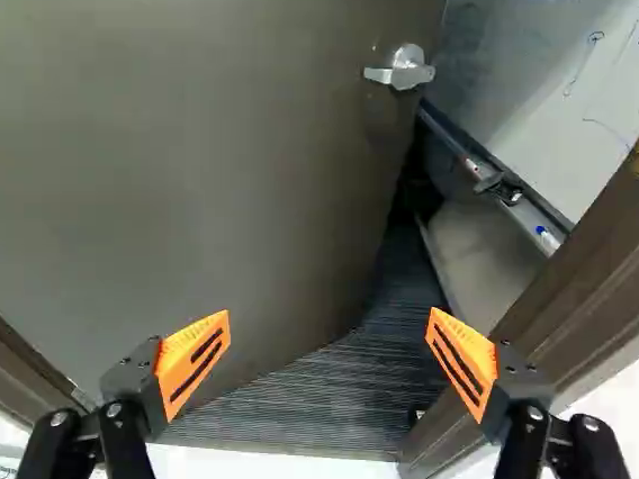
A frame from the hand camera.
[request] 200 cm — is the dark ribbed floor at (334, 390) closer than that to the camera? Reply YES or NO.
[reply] YES
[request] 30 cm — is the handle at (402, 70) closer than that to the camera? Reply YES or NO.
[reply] NO
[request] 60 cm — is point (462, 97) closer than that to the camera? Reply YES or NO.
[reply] NO
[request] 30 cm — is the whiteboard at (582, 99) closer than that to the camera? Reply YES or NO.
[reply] NO
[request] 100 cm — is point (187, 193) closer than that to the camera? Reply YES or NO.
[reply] YES
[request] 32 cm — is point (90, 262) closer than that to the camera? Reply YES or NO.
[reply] NO
